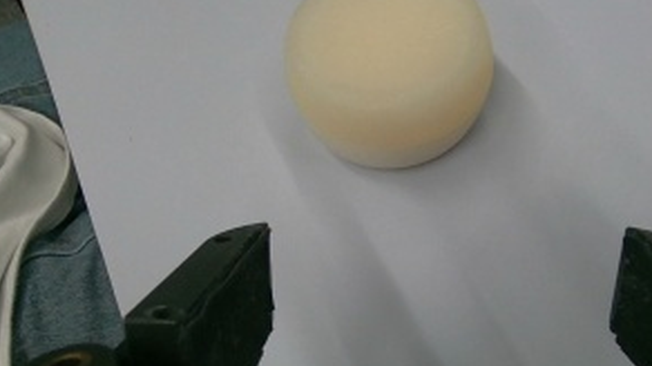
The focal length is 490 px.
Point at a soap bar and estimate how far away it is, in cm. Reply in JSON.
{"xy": [389, 61], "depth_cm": 13.7}
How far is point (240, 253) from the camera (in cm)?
8.5
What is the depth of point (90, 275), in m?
0.255
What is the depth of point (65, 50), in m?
0.202
